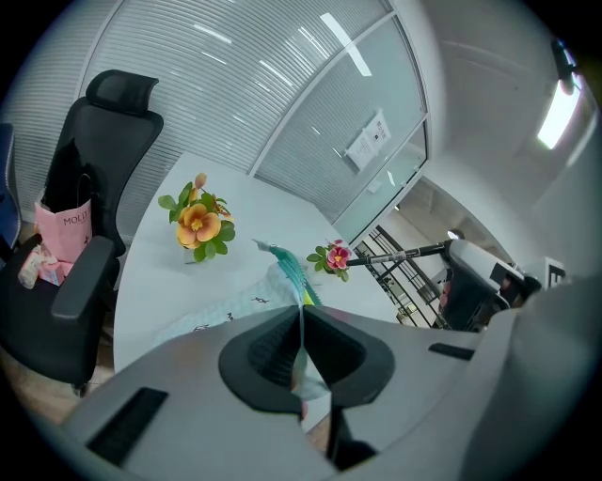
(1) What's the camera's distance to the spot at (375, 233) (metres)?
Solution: The estimated depth of the spot at (375, 233) from the camera is 2.768 metres.
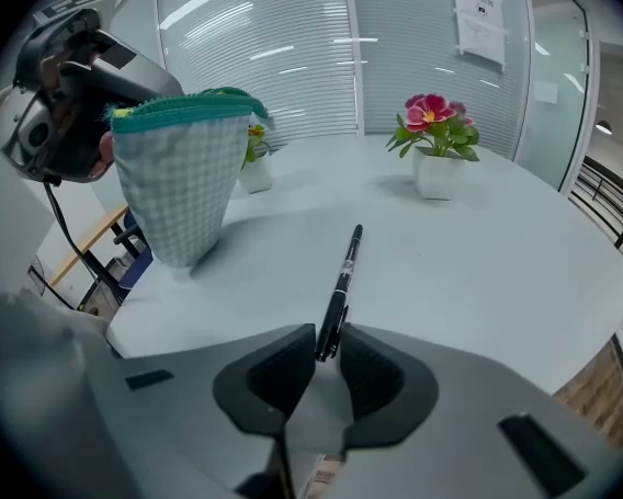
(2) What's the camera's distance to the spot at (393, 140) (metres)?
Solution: The estimated depth of the spot at (393, 140) from the camera is 0.199 metres.
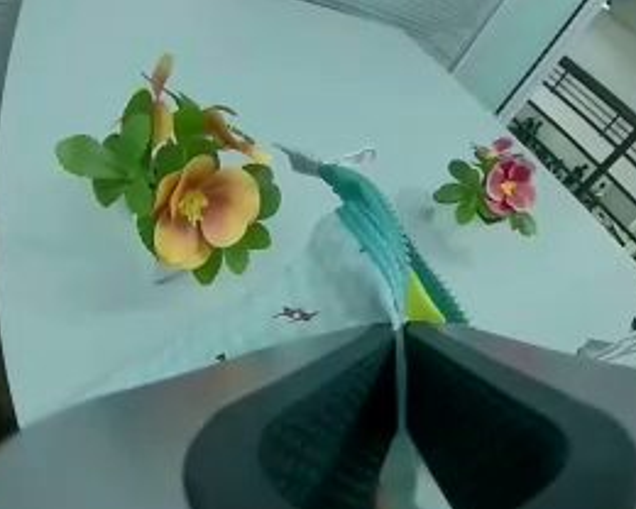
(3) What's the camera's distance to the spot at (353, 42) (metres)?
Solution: The estimated depth of the spot at (353, 42) from the camera is 0.735 metres.
